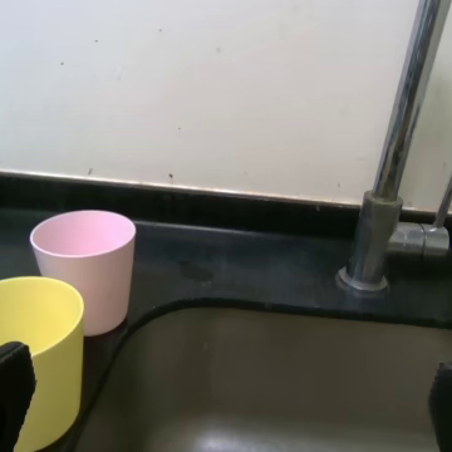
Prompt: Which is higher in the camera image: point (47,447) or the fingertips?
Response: the fingertips

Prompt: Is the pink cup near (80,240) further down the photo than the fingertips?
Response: no

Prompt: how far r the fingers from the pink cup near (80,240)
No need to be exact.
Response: roughly 28 centimetres

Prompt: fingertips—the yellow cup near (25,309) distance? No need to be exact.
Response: roughly 21 centimetres

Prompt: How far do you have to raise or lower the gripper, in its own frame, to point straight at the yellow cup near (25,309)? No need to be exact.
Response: down by 9 centimetres

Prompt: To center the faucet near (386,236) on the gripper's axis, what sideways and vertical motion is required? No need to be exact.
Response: right by 14 centimetres; down by 11 centimetres

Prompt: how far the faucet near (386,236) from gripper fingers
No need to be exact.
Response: roughly 33 centimetres

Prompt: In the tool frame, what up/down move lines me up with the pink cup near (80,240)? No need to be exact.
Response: down by 10 centimetres

